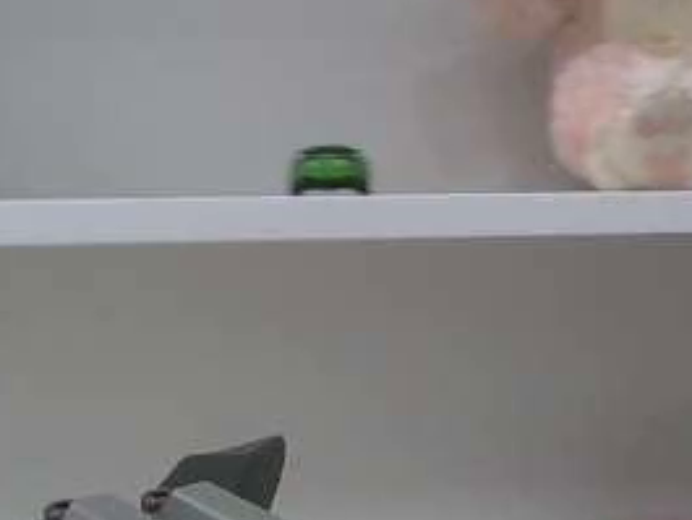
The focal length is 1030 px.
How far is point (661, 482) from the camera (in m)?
0.698
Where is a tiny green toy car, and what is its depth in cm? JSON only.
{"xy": [327, 168], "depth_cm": 49.1}
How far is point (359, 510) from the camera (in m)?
0.673
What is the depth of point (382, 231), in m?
0.427
